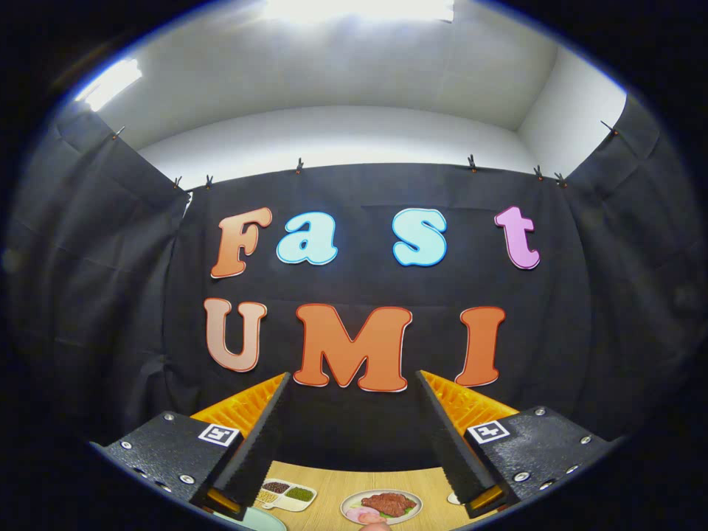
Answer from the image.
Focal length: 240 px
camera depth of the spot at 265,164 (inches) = 54.7
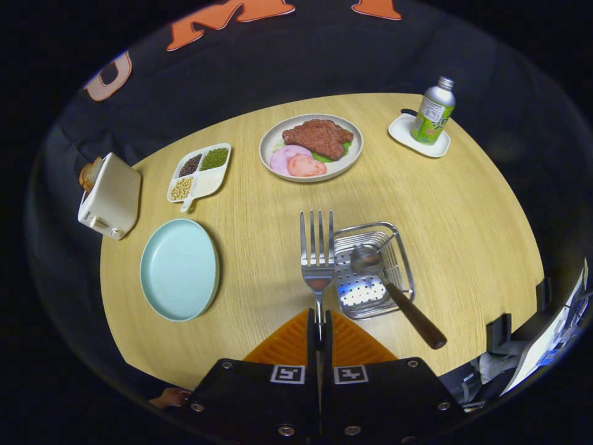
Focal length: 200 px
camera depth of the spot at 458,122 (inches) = 20.3
